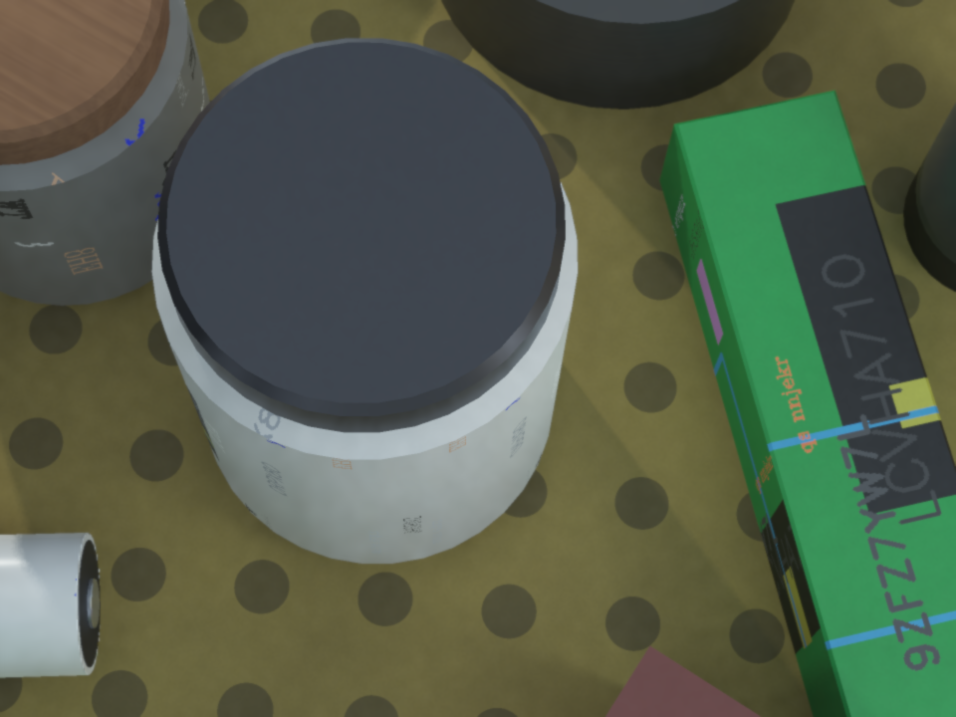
The distance from the camera to the spot at column 50, row 73 is 42.4 cm.
Between the jar at pixel column 367, row 294 and the spot at column 338, row 643, the lens is nearest to the jar at pixel column 367, row 294.
The jar at pixel column 367, row 294 and the spot at column 749, row 308 are 12.4 cm apart.
Measured from the camera, the farther of the spot at column 435, row 345 and the spot at column 749, row 308 is the spot at column 749, row 308.
The picture puts the spot at column 42, row 374 at a depth of 50.7 cm.
Measured in 3D, the distance from the spot at column 42, row 374 to the spot at column 338, row 643 is 10.1 cm.
The picture puts the spot at column 317, row 706 at a depth of 48.2 cm.
